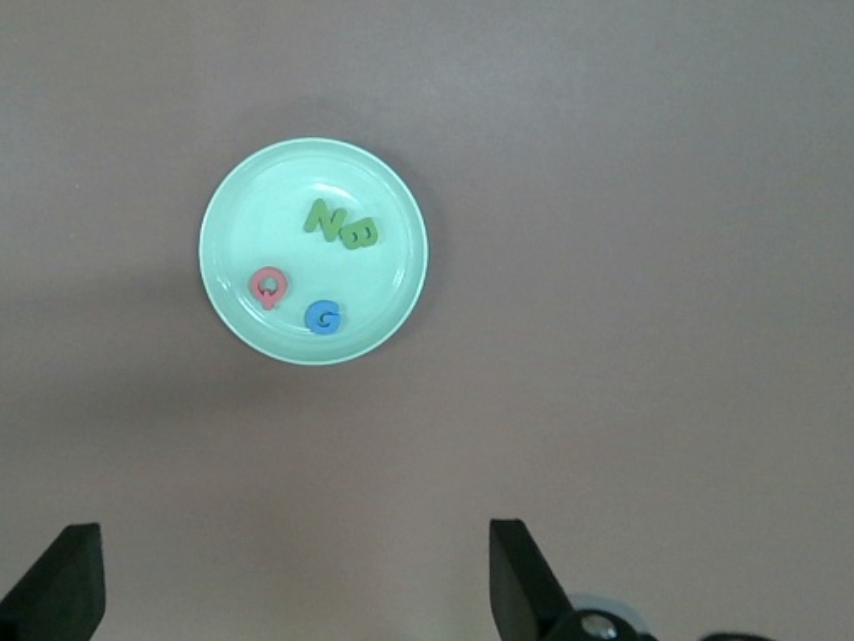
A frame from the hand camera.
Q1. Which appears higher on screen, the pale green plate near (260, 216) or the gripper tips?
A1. The pale green plate near (260, 216).

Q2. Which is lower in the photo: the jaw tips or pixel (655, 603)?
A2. Pixel (655, 603).

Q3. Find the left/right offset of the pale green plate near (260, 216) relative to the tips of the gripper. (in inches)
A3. 2.2 inches left.

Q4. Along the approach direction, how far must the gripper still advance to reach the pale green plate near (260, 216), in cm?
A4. 43.4 centimeters.

